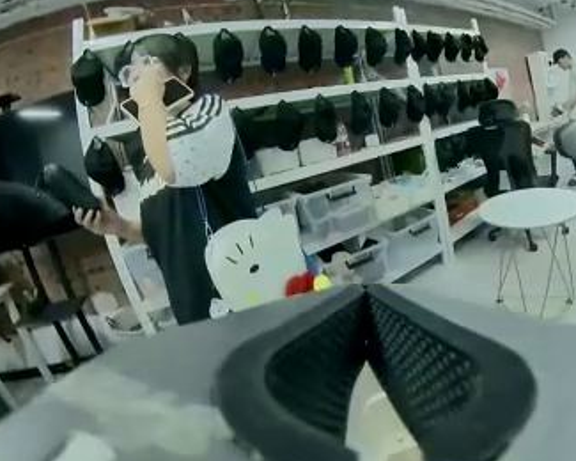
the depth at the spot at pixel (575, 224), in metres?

About 1.45 m

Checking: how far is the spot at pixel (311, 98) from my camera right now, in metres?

About 1.31 m

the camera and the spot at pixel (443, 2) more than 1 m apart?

Yes

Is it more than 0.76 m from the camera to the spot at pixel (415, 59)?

Yes

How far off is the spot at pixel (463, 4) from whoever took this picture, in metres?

About 1.86 m

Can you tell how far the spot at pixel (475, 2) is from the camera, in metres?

About 1.83 m

